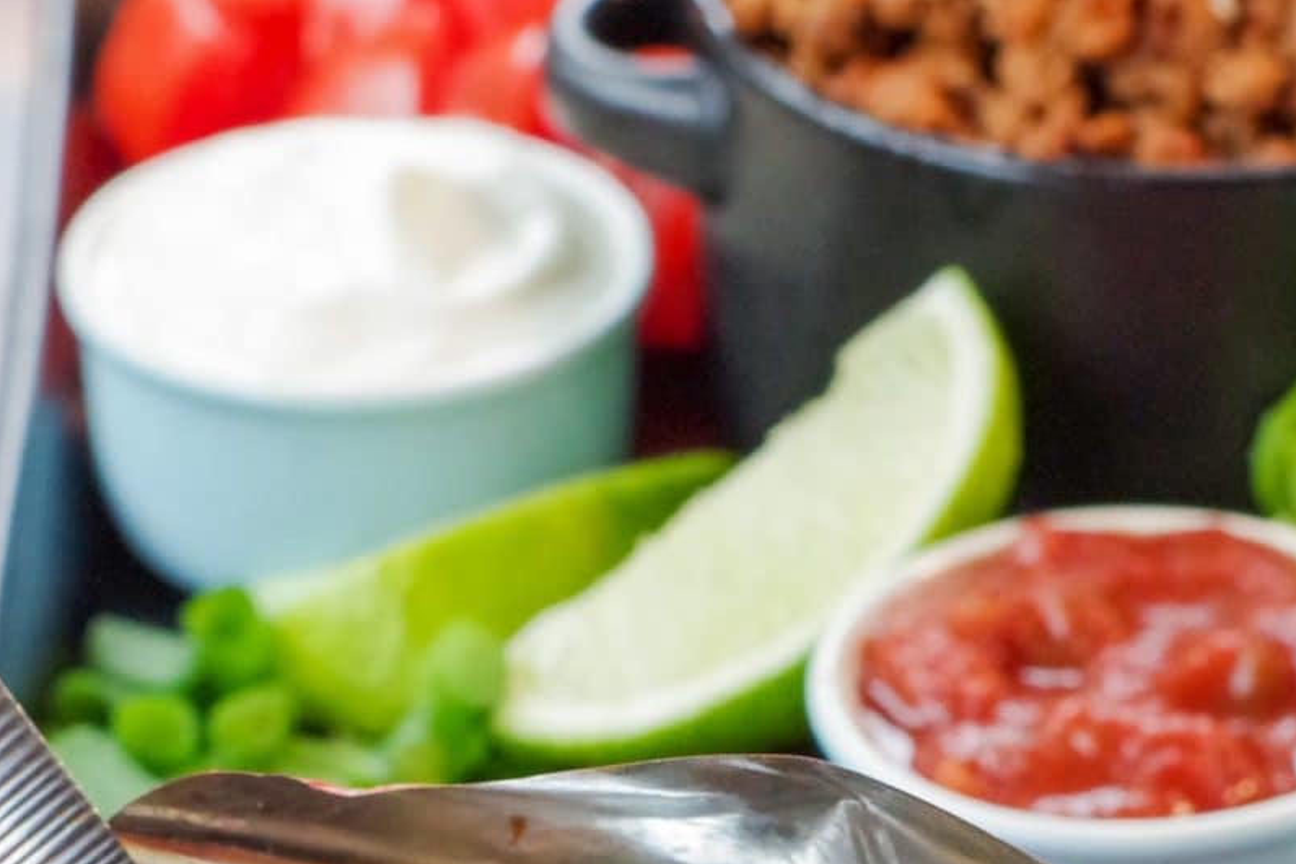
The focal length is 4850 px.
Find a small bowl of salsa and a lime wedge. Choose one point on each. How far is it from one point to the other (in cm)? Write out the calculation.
Small bowl of salsa: pixel (1164, 720), depth ≈ 48.7 cm
Lime wedge: pixel (775, 547), depth ≈ 53.0 cm
Difference across the image ≈ 4.5 cm
Depth difference = 53.0 − 48.7 = 4.3 cm
Distance = √(difference across the image² + depth difference²) = √(4.5² + 4.3²) = 6.2 cm
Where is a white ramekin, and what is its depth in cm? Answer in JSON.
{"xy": [1234, 853], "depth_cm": 47.7}
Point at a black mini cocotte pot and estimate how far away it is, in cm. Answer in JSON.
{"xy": [1148, 244], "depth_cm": 52.9}
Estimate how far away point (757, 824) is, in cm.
41.4
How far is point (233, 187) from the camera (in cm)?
57.2
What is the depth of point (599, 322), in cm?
56.6
